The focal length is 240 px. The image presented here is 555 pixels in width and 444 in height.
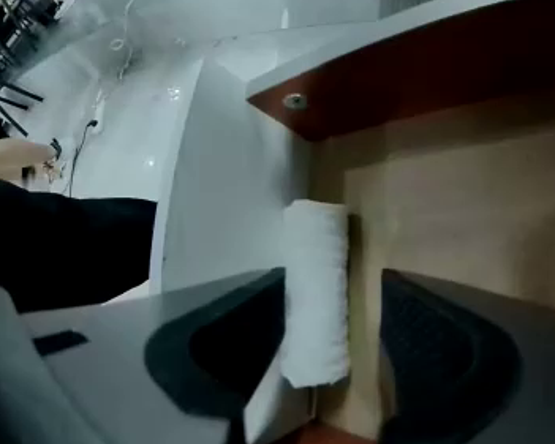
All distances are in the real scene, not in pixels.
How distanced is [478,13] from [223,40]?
1242 mm

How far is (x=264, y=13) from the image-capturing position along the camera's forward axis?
30.21 inches

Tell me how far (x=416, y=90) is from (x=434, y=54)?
0.075 ft

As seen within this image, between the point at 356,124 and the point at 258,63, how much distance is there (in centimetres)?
94.9

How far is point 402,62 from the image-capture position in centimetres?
6.8

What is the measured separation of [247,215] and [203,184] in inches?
1.04

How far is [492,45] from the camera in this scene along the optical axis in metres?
0.05

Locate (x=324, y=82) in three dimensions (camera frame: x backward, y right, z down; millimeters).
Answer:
(-91, 19, -60)

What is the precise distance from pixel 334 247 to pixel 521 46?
0.12 metres

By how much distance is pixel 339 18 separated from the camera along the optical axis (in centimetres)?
73.2

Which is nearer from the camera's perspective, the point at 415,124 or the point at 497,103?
the point at 497,103

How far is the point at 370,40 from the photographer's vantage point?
64 mm

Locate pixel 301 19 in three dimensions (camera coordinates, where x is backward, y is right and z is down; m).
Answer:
(-0.776, 0.061, -0.847)

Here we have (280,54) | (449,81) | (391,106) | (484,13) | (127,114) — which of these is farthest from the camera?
(127,114)

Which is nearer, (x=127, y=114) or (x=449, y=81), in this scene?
(x=449, y=81)

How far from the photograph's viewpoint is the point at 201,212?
0.10m

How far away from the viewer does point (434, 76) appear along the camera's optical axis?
0.07 meters

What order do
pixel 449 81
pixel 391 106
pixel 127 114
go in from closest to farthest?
pixel 449 81
pixel 391 106
pixel 127 114

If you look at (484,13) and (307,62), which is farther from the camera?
(307,62)

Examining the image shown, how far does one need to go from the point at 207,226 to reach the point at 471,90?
13.2cm

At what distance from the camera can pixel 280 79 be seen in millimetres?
96

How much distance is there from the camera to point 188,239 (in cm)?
10.0

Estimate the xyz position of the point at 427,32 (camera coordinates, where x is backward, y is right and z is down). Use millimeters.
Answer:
(-52, 49, -62)
